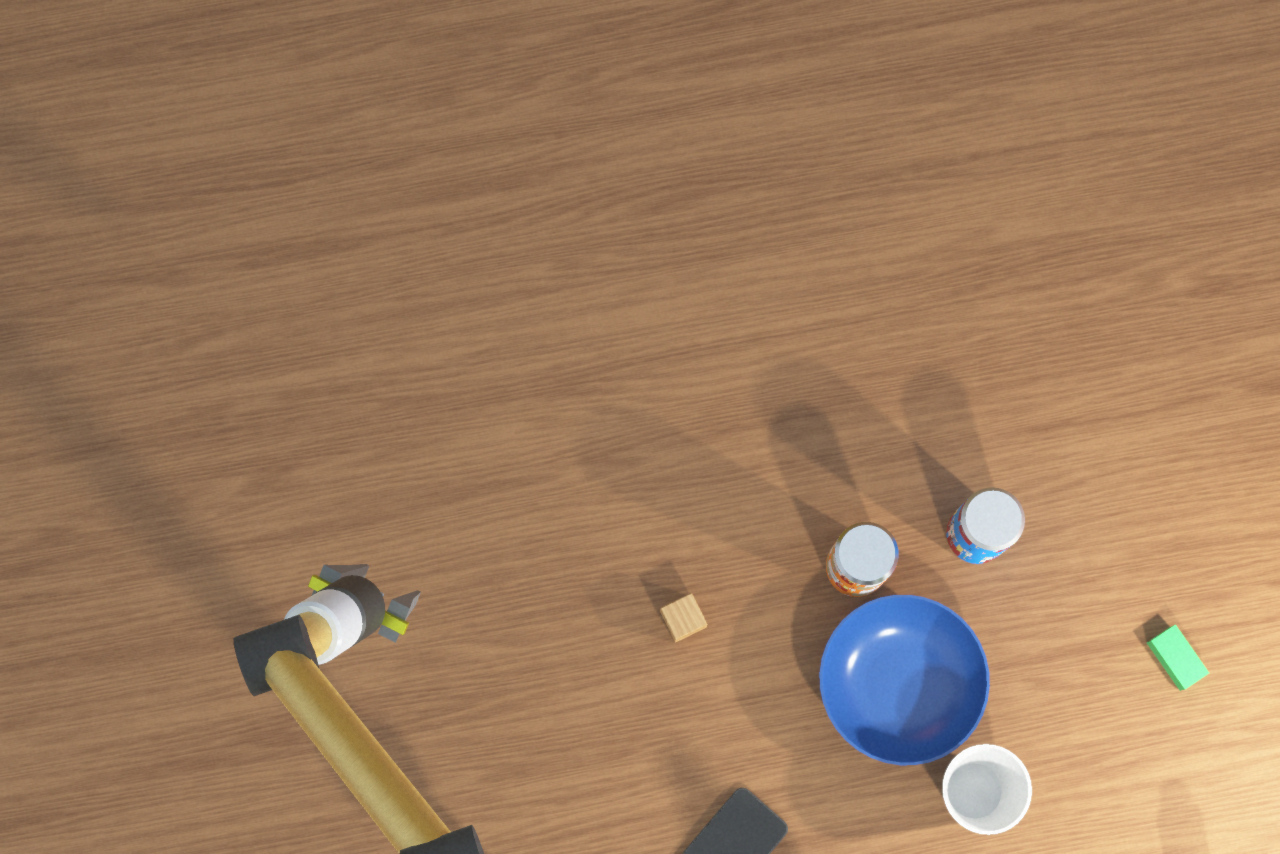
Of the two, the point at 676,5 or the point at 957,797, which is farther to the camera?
the point at 676,5

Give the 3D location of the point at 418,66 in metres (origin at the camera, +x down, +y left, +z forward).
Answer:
(-0.408, 0.250, 2.512)

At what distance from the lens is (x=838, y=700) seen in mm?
2363

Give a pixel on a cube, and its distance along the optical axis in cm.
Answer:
(683, 617), 236.1 cm

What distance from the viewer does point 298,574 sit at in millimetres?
2408

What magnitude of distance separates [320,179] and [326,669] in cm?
54.7

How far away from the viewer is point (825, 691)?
2346 mm

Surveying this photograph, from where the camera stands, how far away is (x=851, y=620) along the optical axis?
92.91 inches

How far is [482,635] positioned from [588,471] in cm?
21.2

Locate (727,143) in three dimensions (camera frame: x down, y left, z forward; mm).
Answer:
(-318, -98, 2495)

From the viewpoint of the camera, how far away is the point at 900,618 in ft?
7.812

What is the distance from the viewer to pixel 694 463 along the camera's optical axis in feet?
7.971

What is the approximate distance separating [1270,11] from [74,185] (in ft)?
4.477

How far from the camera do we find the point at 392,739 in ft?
7.795

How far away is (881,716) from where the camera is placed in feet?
7.792

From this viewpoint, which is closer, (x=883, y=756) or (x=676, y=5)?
(x=883, y=756)

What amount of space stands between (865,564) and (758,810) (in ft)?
0.962
